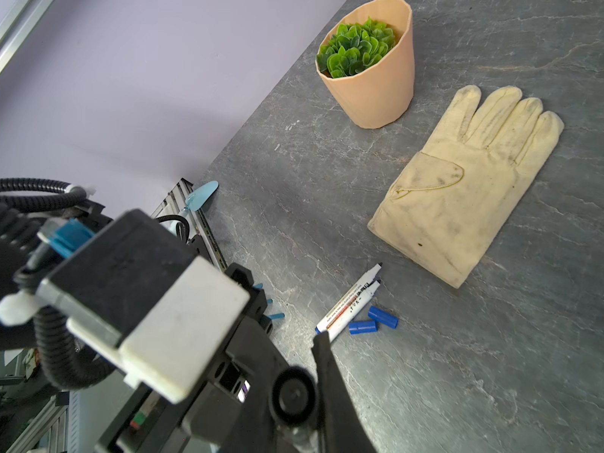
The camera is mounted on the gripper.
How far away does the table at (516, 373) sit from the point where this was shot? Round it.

10 inches

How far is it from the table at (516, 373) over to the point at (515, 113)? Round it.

11 inches

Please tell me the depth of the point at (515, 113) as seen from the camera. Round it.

13 inches

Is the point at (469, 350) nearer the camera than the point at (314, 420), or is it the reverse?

the point at (314, 420)

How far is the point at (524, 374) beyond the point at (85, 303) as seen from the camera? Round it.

7 inches

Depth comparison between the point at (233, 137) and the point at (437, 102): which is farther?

the point at (233, 137)

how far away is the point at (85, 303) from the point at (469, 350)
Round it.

13 inches

